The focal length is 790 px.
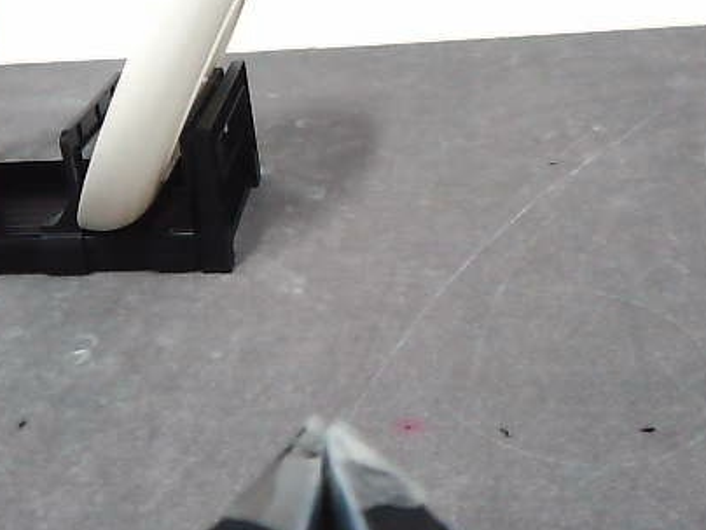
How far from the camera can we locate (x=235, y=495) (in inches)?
11.03

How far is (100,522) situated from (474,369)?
16.0 cm

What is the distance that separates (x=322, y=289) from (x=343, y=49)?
0.409 m

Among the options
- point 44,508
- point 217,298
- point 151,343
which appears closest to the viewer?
point 44,508

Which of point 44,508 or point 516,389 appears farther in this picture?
point 516,389

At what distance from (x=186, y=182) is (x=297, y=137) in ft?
0.573

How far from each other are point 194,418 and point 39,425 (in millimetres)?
64

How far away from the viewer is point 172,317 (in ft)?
1.249

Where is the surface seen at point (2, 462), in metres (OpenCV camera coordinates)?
(-0.136, 0.077, 0.301)

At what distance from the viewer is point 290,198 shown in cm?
48.4

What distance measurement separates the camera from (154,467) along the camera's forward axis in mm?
294

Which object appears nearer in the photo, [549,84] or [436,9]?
[549,84]

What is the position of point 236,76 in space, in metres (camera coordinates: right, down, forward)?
(-0.065, -0.105, 0.441)

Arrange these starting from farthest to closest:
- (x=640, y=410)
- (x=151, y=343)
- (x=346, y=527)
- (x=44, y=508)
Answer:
(x=151, y=343)
(x=640, y=410)
(x=44, y=508)
(x=346, y=527)

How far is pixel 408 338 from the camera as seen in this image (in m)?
0.355

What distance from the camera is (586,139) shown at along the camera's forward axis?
53.2cm

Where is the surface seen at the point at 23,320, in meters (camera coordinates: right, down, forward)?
(-0.163, 0.028, 0.384)

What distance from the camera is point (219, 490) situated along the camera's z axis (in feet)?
0.928

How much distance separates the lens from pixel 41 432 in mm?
314

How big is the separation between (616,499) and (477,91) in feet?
1.350

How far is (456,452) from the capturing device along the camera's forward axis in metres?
0.292

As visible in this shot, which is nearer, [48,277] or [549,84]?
[48,277]

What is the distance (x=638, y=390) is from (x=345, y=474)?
239 mm
